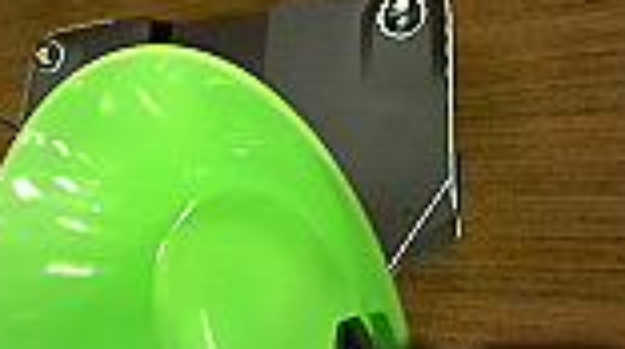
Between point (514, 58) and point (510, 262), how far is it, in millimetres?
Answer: 320 mm.
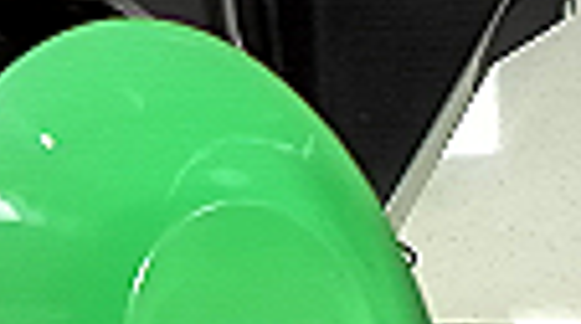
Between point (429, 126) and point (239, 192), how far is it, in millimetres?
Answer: 245 mm.
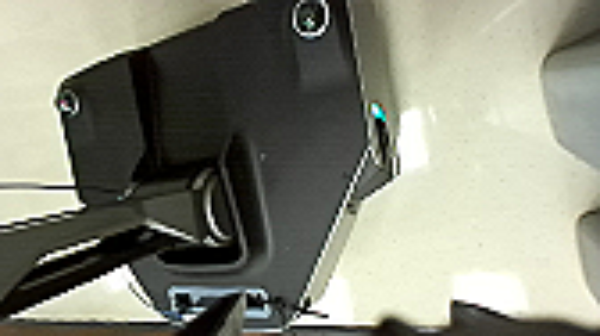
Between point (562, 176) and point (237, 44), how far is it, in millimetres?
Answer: 678 mm.
